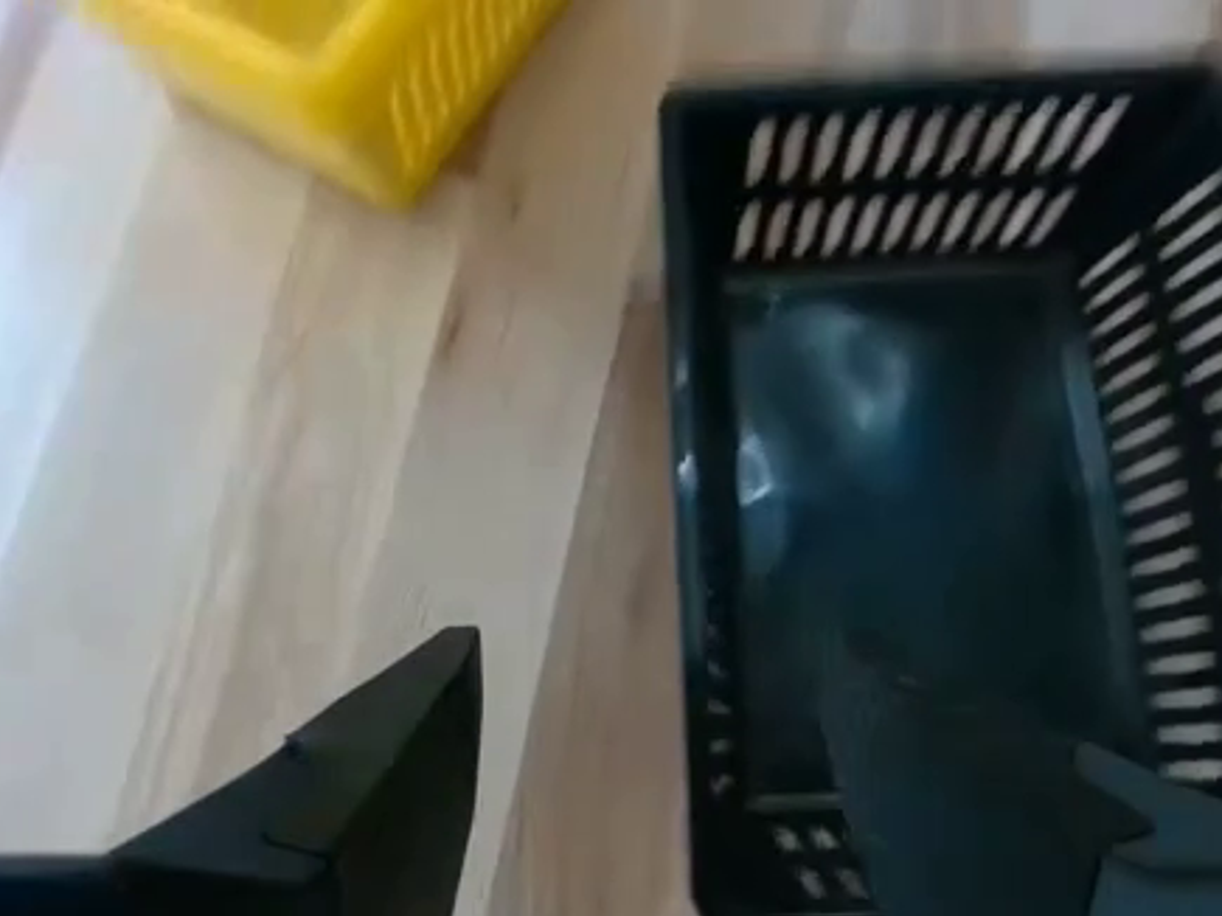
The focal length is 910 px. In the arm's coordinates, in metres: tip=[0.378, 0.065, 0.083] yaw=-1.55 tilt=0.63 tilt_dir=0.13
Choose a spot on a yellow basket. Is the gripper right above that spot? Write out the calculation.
Yellow basket: pixel (358, 80)
Spot straight below the gripper: (662, 721)
Error right in the picture ≈ -0.058 m
Error up in the picture ≈ 0.126 m
Picture right, in the arm's axes = (cos(yaw), sin(yaw)) = (cos(-1.55), sin(-1.55)) = (0.021, -1.000)
Picture up, in the arm's axes = (-sin(yaw), cos(yaw)) = (1.000, 0.021)
Move = error right · picture right + error up · picture up = -0.058 · (0.021, -1.000) + 0.126 · (1.000, 0.021) = (0.125, 0.061) m
Target = tip + move = (0.378, 0.065) + (0.125, 0.061) = (0.503, 0.126) m
Length of the move = √(0.125² + 0.061²) = 0.139 m
Lined up (within 0.02 m)? 0.139 ≥ 0.02, so no
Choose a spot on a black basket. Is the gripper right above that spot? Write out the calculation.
Black basket: pixel (1007, 487)
Spot straight below the gripper: (662, 721)
Error right in the picture ≈ 0.081 m
Error up in the picture ≈ 0.051 m
Picture right, in the arm's axes = (cos(yaw), sin(yaw)) = (cos(-1.55), sin(-1.55)) = (0.021, -1.000)
Picture up, in the arm's axes = (-sin(yaw), cos(yaw)) = (1.000, 0.021)
Move = error right · picture right + error up · picture up = 0.081 · (0.021, -1.000) + 0.051 · (1.000, 0.021) = (0.053, -0.080) m
Target = tip + move = (0.378, 0.065) + (0.053, -0.080) = (0.431, -0.015) m
Length of the move = √(0.053² + (-0.080)²) = 0.096 m
Lined up (within 0.02 m)? 0.096 ≥ 0.02, so no
